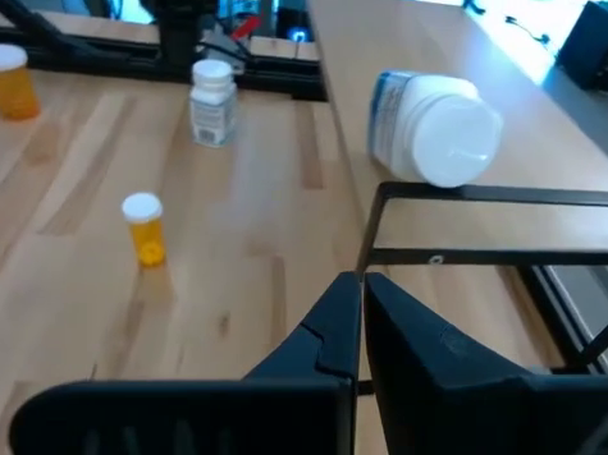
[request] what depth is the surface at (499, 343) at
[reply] 335mm
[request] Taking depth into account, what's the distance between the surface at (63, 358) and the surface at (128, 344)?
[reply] 41mm
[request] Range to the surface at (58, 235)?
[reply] 364mm
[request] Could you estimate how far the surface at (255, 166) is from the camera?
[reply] 460mm
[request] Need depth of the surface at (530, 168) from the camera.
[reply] 262mm
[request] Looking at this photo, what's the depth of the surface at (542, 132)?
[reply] 297mm
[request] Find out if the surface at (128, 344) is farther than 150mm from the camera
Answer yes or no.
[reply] yes
